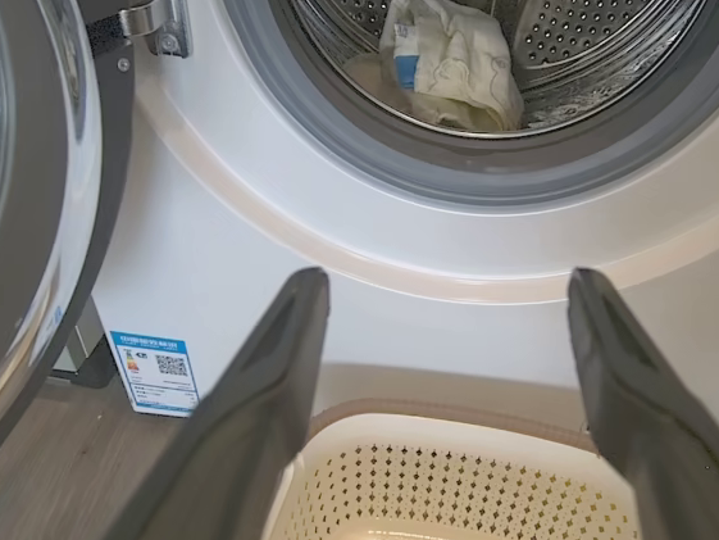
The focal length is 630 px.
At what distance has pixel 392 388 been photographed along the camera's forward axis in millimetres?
581

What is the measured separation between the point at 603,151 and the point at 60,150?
0.312m

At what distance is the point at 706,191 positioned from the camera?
15.73 inches

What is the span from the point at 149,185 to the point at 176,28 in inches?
4.77

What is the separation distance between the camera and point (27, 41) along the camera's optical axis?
0.259m

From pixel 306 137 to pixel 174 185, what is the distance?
103 millimetres

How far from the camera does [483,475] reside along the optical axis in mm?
547

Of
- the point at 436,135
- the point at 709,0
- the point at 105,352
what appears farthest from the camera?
the point at 105,352

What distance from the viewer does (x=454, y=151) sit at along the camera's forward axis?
1.488 feet

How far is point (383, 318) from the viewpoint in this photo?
52.2cm

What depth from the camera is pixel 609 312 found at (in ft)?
0.286

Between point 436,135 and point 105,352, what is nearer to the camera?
point 436,135

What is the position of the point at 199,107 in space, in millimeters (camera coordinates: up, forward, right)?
(109, 430, -106)

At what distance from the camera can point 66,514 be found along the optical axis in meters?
0.654

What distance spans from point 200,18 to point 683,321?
40.6 cm

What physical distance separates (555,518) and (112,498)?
0.417 metres

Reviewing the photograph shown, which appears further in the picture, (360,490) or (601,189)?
(360,490)

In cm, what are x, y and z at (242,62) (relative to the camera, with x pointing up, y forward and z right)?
(13.2, 40.3, -7.4)

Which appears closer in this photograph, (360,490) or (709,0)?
(709,0)

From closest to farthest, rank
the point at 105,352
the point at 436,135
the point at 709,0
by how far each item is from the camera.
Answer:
the point at 709,0 → the point at 436,135 → the point at 105,352

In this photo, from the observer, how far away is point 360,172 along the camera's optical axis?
1.466 feet

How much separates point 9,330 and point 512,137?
33.3 cm

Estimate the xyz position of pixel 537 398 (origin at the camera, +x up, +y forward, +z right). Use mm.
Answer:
(-114, 558, 158)
